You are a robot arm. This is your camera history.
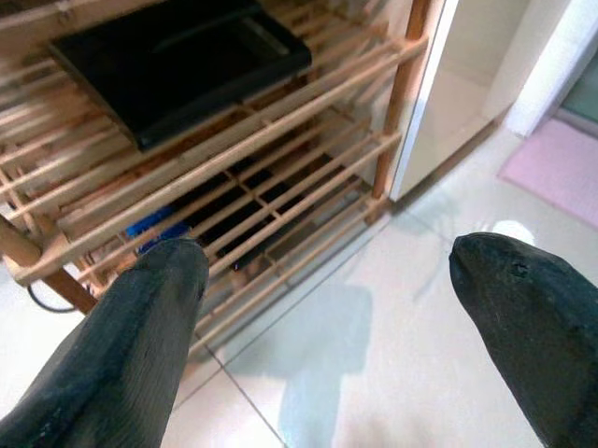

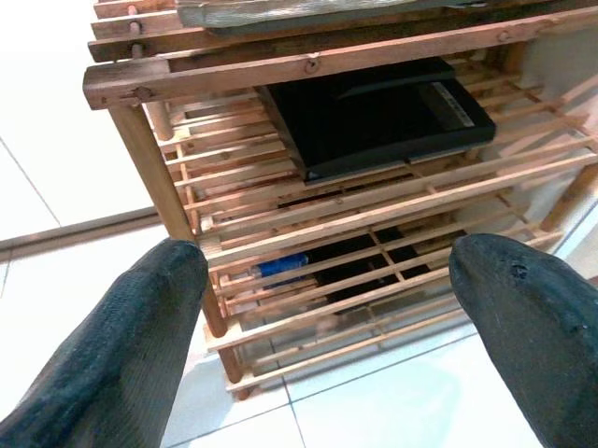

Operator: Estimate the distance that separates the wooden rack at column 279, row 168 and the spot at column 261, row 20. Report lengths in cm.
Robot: About 25.4 cm
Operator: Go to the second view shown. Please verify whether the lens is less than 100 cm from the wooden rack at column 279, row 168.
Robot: Yep
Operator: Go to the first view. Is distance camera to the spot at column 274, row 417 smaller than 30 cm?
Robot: Nope
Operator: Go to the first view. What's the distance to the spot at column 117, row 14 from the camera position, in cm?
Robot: About 25.3 cm
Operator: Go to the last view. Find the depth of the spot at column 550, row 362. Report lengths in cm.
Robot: About 6.7 cm
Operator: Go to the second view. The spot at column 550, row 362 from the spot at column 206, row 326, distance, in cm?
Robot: About 54.1 cm
